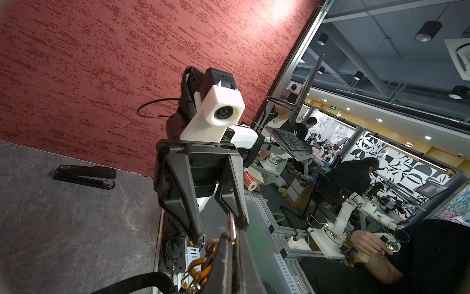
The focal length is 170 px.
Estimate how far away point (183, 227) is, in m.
0.16
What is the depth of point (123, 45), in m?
0.52
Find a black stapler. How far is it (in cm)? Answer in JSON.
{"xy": [72, 174], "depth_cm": 49.4}
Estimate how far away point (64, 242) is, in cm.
38.1
